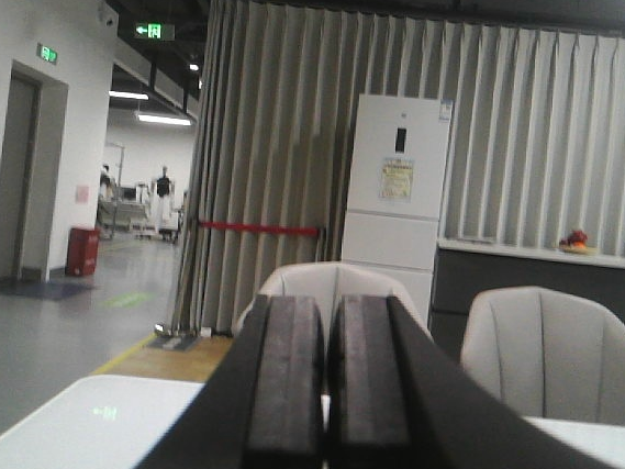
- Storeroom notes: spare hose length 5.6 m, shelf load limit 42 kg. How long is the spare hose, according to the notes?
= The spare hose is 5.6 m long.
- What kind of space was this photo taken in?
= A large indoor room with a kitchen-like area.
- Compute the depth of the grey chairs at (566, 352) in camera coordinates. Give it in m.
= 1.32
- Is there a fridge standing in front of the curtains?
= Yes, a tall white fridge stands in front of them.
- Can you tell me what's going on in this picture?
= A dark gripper reaches over a white table with pale padded chairs behind it, while a white fridge, long grey curtains and a corridor with green exit signs fill the background.
